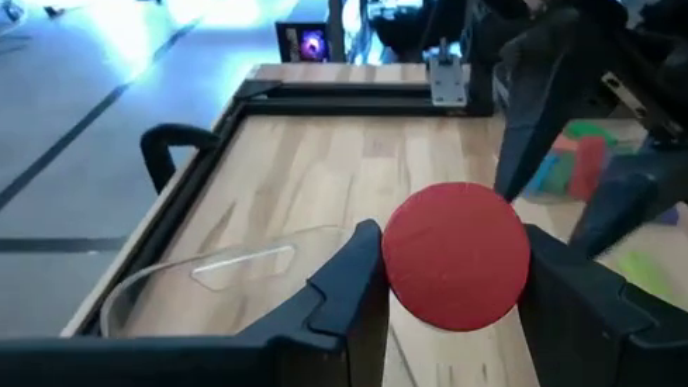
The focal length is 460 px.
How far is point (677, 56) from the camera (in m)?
0.186
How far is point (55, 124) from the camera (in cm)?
237.0
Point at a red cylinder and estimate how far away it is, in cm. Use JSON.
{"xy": [455, 256], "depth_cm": 9.3}
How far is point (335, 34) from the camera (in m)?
1.979
